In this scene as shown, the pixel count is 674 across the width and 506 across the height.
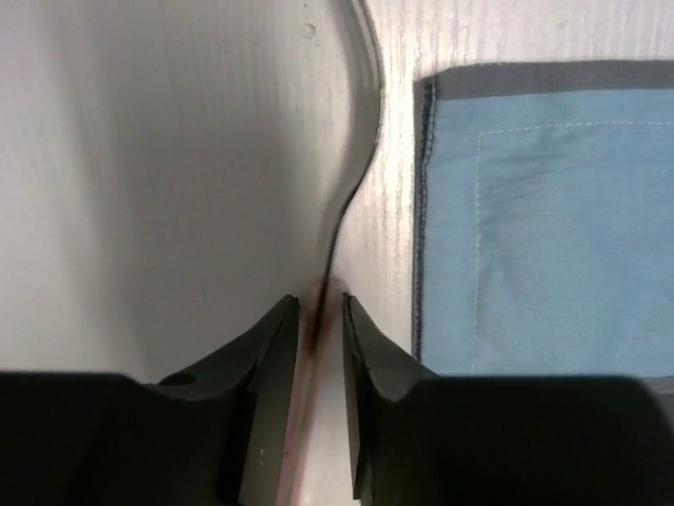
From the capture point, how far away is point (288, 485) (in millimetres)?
169

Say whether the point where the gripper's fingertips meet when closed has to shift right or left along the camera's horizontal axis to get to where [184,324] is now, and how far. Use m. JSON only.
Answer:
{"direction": "left", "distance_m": 0.048}

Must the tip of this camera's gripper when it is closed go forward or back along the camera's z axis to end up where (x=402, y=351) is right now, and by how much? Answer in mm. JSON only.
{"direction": "back", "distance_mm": 55}

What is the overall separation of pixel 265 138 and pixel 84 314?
89 mm

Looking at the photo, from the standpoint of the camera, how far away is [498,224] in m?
0.139

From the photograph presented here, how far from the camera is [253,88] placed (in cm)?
12.5

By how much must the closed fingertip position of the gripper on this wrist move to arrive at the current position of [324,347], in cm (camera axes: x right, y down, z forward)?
(0.2, 1.6, 0.3)

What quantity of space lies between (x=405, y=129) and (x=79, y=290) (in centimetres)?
12.3

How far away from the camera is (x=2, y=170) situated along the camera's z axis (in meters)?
0.129

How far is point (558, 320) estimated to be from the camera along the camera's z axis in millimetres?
151

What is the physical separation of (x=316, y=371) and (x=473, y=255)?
71 mm

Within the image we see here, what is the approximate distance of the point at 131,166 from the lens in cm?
13.0

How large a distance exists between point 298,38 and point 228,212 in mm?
58

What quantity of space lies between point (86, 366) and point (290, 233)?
91 mm

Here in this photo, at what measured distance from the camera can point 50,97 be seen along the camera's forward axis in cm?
12.3

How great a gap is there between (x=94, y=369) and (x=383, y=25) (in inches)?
6.06

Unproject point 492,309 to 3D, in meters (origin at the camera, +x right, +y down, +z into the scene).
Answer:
(0.056, 0.018, 0.148)

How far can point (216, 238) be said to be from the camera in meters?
0.139

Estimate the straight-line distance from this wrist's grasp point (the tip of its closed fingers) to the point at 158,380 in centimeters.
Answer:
6.7

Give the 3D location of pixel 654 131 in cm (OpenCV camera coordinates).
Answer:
(10.3, -4.1, 13.2)

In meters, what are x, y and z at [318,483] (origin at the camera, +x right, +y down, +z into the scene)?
(-0.008, 0.093, 0.171)

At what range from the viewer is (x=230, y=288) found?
14.4cm
